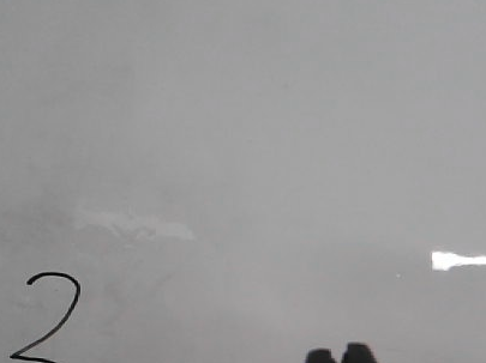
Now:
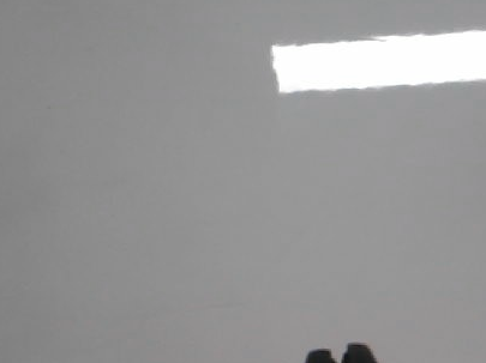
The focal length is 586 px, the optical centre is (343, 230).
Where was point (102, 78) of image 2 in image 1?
[291, 119]
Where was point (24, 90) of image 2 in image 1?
[223, 123]
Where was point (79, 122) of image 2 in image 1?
[271, 161]
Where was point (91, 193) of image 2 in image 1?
[280, 231]
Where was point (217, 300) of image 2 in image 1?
[383, 346]
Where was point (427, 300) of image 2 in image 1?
out of view
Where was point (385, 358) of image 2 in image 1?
out of view
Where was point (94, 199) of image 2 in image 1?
[282, 237]
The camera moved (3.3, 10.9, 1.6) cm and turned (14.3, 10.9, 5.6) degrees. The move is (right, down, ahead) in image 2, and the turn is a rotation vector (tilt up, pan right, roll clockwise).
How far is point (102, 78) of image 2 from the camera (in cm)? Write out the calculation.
Same point in image 1: (291, 119)
Lens distortion: small
With the camera's turn undone = (291, 119) rotated by (-14.3, -10.9, -5.6) degrees = (173, 277)
Parallax in y = 277 - 78 = 199 px
Pixels from centre = 277 - 230 = 47 px
Depth = (focal length · move down - pixels from centre · move ahead) / parallax = (586 · 10.9 - 47 · 1.6) / 199 = (6387.4 - 75.2) / 199 = 6312.2 / 199 = 31.7 cm
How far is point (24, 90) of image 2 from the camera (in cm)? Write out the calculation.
Same point in image 1: (223, 123)
Lens distortion: small
With the camera's turn undone = (223, 123) rotated by (-14.3, -10.9, -5.6) degrees = (99, 287)
Parallax in y = 287 - 90 = 197 px
Pixels from centre = 287 - 230 = 57 px
Depth = (focal length · move down - pixels from centre · move ahead) / parallax = (586 · 10.9 - 57 · 1.6) / 197 = (6387.4 - 91.2) / 197 = 6296.2 / 197 = 32.0 cm
